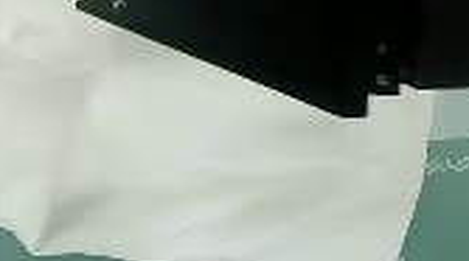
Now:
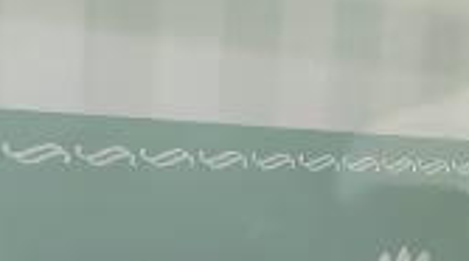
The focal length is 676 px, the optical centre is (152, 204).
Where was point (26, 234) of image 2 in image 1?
out of view
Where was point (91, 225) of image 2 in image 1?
out of view
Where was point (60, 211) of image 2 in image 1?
out of view
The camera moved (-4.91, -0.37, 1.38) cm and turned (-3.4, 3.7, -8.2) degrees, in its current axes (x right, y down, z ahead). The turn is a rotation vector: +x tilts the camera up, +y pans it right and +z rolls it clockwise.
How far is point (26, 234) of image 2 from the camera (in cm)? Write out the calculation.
Match in image 1: out of view, so can't triangulate
Depth by eye ≈ 30.2 cm
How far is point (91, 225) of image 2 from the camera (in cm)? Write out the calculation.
Match in image 1: out of view, so can't triangulate
Depth by eye ≈ 31.8 cm
